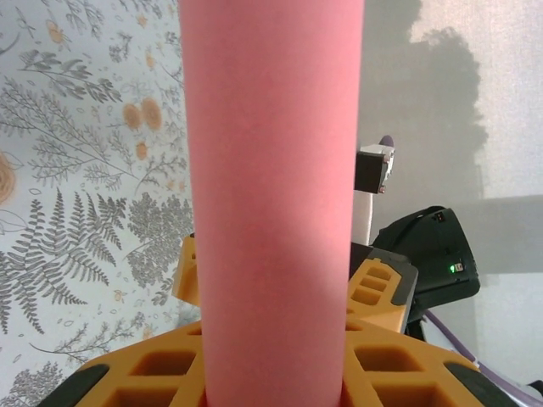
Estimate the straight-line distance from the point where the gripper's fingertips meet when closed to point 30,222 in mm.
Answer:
235

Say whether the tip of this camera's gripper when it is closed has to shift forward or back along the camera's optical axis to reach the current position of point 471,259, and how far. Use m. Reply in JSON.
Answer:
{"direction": "forward", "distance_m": 0.140}

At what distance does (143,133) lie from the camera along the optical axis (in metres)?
0.39

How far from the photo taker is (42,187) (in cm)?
25.8

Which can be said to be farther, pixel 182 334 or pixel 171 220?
pixel 171 220

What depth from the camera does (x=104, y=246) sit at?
31.5 centimetres

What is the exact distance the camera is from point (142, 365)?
67 millimetres

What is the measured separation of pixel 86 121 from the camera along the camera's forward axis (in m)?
0.30

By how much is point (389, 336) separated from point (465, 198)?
26.84 inches

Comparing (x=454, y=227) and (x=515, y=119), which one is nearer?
(x=454, y=227)

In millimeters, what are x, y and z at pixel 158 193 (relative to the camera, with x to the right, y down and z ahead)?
(-134, -12, 408)

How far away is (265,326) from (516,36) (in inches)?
29.53

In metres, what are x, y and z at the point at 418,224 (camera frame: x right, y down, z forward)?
(0.116, 0.016, 0.255)

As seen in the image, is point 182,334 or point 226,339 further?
point 182,334

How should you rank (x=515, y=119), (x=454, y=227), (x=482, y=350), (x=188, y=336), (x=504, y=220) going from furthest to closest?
(x=482, y=350)
(x=504, y=220)
(x=515, y=119)
(x=454, y=227)
(x=188, y=336)

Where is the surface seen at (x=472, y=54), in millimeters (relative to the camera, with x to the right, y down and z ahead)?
(370, -270, 599)

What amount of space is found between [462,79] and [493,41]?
74 millimetres

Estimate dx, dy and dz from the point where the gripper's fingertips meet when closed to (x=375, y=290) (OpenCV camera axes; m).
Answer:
(0.045, 0.003, 0.052)

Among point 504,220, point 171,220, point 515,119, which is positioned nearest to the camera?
point 171,220

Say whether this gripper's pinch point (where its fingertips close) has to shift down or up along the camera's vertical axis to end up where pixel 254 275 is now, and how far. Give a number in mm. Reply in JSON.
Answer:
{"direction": "up", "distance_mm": 25}

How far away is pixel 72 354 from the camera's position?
10.67 inches

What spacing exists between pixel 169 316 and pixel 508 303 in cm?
67.0

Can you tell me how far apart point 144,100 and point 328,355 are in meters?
0.40

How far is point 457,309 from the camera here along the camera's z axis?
27.43 inches

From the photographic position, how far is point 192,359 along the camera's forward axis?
69mm

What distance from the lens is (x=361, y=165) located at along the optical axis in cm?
19.4

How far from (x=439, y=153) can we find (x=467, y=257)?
474mm
